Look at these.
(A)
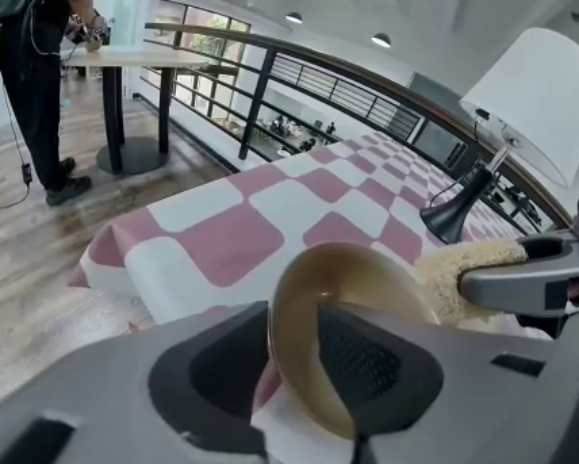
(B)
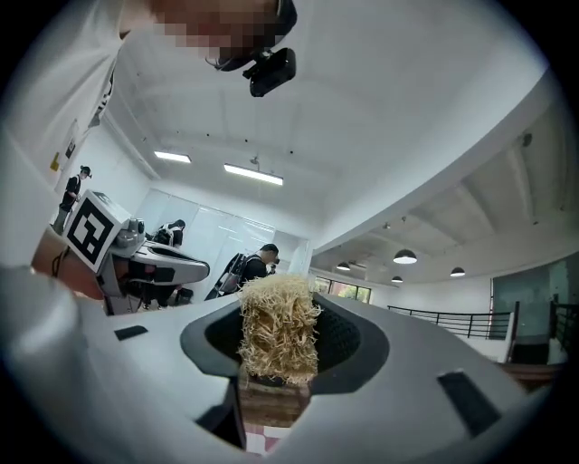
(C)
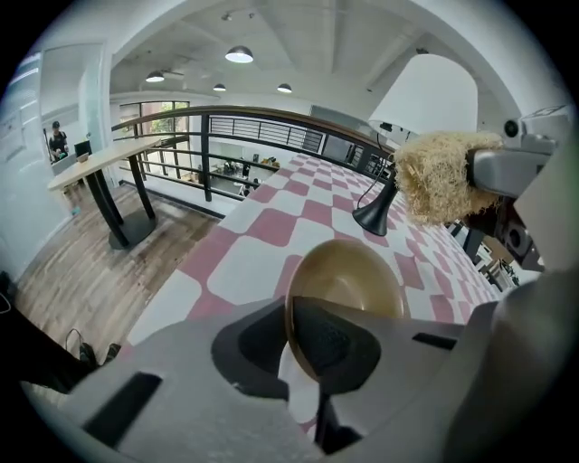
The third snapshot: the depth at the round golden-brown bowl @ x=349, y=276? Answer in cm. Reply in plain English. The round golden-brown bowl @ x=349, y=276 has a depth from the camera of 14.3 cm.
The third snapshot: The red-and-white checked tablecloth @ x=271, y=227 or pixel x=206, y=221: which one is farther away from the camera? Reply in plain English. Of the two, the red-and-white checked tablecloth @ x=271, y=227 and pixel x=206, y=221, the farther is pixel x=206, y=221.
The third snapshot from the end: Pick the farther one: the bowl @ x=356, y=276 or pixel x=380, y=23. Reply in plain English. For the bowl @ x=356, y=276 versus pixel x=380, y=23, the deeper object is pixel x=380, y=23.
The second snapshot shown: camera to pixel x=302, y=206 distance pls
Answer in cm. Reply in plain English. The depth at pixel x=302, y=206 is 372.1 cm.
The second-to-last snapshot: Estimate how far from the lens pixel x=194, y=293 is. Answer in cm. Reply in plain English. Relative to the camera, pixel x=194, y=293 sits at a depth of 276.1 cm.
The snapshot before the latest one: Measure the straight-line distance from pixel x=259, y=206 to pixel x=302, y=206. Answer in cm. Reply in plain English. Measured in 3D, the distance from pixel x=259, y=206 to pixel x=302, y=206 is 118.1 cm.
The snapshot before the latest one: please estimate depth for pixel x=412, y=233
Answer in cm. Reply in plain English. Looking through the camera, pixel x=412, y=233 is about 362.5 cm away.
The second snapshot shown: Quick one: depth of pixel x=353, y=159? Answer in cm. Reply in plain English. The range from the camera to pixel x=353, y=159 is 242.0 cm.
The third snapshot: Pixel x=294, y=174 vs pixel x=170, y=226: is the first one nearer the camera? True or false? True.
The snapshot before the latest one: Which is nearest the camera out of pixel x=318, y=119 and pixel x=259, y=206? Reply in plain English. Comparing pixel x=318, y=119 with pixel x=259, y=206, the nearer to the camera is pixel x=318, y=119.
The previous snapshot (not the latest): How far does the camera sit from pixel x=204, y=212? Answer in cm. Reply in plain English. The estimated depth of pixel x=204, y=212 from the camera is 341.4 cm.
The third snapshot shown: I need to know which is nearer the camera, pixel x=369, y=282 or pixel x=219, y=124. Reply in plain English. Measured from the camera, the closer of pixel x=369, y=282 and pixel x=219, y=124 is pixel x=369, y=282.
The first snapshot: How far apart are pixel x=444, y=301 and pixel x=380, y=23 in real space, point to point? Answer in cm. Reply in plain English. The estimated distance from pixel x=380, y=23 to pixel x=444, y=301 is 741.4 cm.
